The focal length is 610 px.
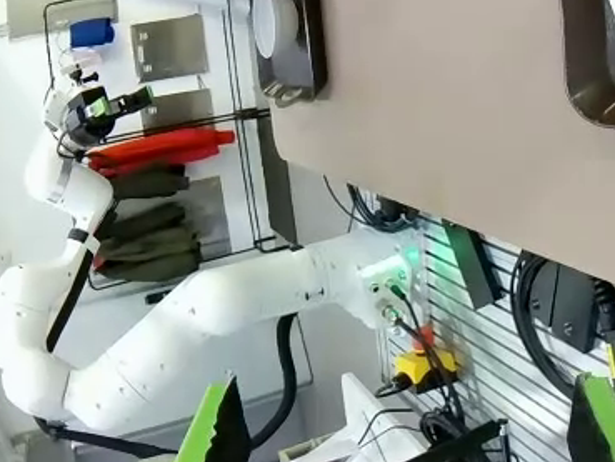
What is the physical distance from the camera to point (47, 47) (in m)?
3.429

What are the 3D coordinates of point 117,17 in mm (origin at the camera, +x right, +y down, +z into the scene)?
(-1262, -1357, 3641)

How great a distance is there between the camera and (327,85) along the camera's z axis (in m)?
0.858

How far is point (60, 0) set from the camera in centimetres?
335.9

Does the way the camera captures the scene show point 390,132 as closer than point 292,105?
Yes

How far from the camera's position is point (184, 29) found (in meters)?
3.828

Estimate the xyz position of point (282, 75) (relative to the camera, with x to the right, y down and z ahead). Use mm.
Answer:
(-47, -265, 1019)

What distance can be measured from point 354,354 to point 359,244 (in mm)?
2792

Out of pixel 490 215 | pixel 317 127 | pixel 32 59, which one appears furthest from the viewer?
pixel 32 59

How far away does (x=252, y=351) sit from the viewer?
171.08 inches

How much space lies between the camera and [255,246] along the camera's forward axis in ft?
14.751

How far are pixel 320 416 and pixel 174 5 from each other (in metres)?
3.210

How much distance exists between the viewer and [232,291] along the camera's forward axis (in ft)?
3.163

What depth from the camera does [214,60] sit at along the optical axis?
3.973 m

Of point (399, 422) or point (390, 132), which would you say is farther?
point (399, 422)

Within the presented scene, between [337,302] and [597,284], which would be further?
[337,302]

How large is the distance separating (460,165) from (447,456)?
1.230 feet

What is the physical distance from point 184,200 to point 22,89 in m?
1.369

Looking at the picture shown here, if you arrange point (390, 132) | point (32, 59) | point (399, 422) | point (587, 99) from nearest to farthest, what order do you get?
point (587, 99) < point (390, 132) < point (399, 422) < point (32, 59)

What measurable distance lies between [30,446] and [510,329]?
174.07 inches

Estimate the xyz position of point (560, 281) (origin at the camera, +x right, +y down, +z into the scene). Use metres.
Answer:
(0.293, 0.059, 0.658)

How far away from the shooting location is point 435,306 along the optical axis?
996mm

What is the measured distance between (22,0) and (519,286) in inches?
140.58
